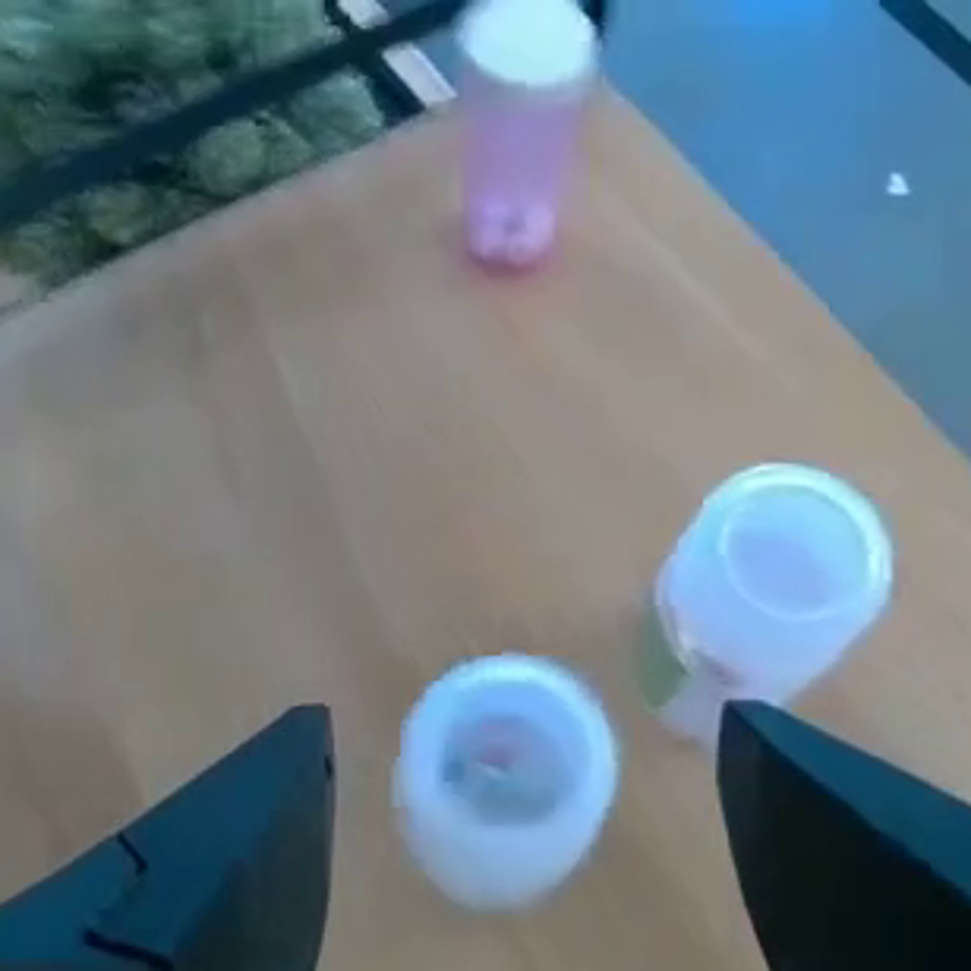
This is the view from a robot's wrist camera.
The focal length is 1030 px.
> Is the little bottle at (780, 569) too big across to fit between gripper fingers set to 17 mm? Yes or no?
Yes.
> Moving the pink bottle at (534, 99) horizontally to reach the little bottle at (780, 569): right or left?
Right.
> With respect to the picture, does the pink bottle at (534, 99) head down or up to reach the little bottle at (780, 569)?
Down.
